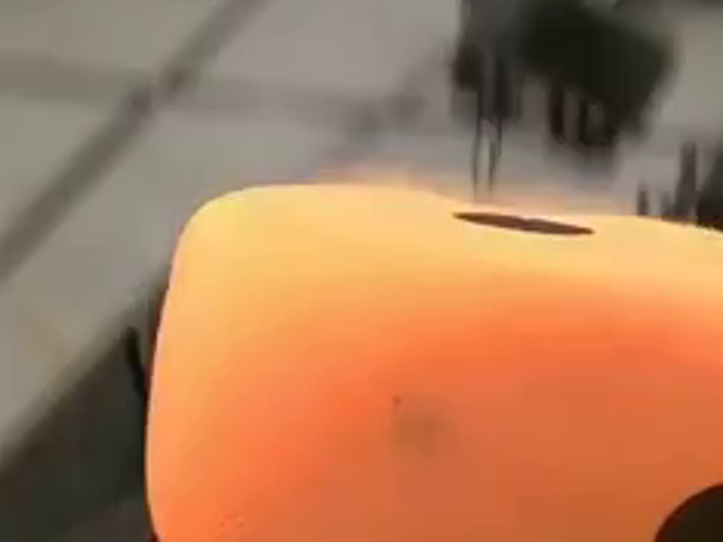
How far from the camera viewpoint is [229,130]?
2724 millimetres

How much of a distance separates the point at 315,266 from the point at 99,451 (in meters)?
1.028

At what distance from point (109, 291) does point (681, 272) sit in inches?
86.89

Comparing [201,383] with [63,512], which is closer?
[201,383]

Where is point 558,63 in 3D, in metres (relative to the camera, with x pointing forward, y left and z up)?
(0.289, -0.057, 0.060)

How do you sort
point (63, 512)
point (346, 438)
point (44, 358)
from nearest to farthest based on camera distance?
point (346, 438), point (63, 512), point (44, 358)

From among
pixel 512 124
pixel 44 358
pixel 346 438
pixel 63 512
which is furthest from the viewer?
pixel 44 358

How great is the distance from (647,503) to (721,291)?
19mm

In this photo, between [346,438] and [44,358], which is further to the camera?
[44,358]

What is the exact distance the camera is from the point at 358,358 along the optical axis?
3.24 inches

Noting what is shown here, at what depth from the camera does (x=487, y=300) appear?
8.3cm

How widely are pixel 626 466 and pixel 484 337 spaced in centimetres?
1.7

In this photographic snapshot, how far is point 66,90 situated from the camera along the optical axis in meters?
2.971

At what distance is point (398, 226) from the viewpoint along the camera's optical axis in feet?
0.289

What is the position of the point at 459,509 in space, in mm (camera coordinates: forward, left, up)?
(83, -8, -20)

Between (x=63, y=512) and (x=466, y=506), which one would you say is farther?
(x=63, y=512)

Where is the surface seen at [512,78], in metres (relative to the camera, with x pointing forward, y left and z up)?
(0.299, -0.045, 0.057)

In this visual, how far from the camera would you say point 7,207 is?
8.234ft

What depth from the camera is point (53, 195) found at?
254.3 cm

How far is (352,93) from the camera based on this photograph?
282.4 cm

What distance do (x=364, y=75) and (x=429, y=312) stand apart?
9.424 ft

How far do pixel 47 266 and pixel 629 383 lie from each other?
7.685 feet

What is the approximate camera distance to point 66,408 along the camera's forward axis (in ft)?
3.666
